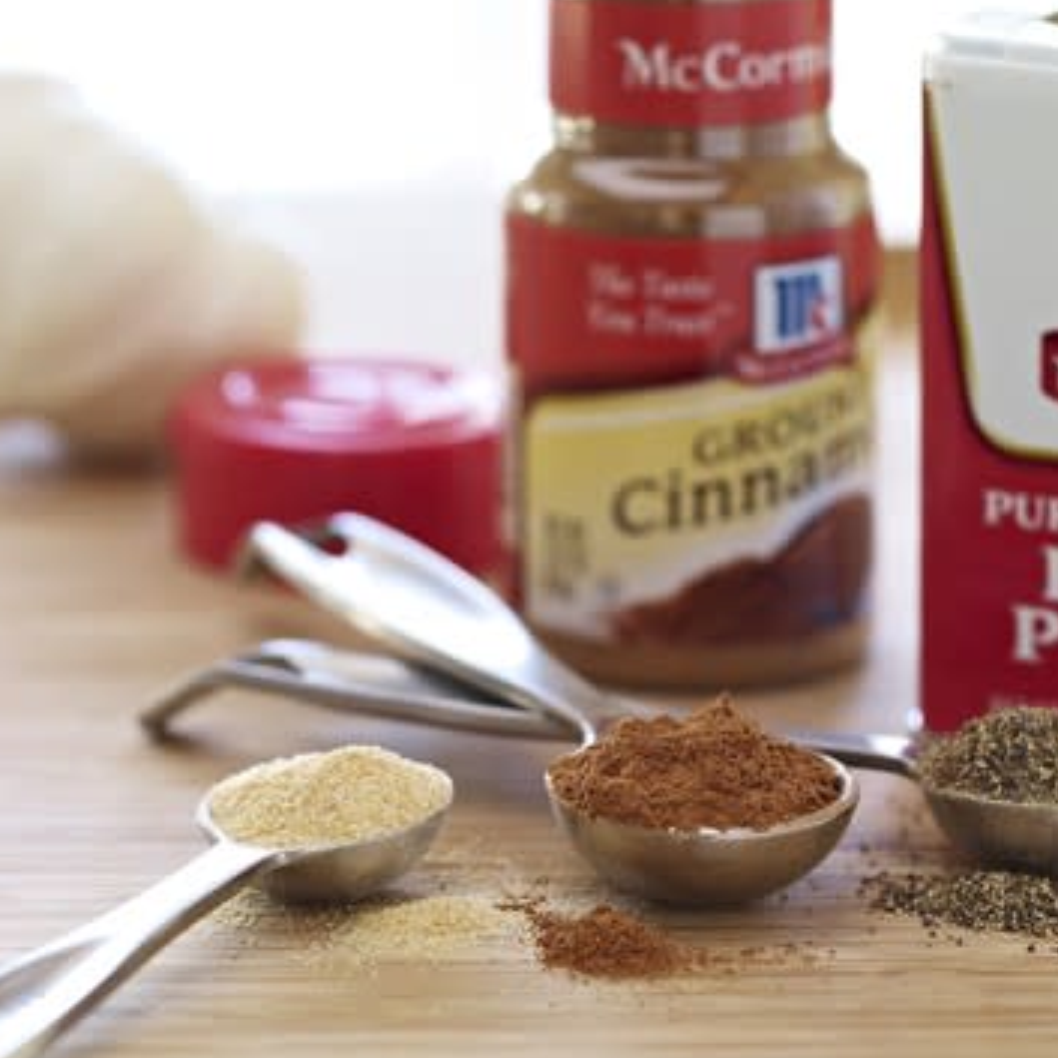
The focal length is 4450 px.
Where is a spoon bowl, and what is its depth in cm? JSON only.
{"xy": [708, 852], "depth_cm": 46.0}
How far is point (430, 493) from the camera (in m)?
0.591
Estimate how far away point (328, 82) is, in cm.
76.5
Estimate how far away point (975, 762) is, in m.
0.478
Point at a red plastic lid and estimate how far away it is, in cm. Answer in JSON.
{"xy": [340, 454], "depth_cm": 58.7}
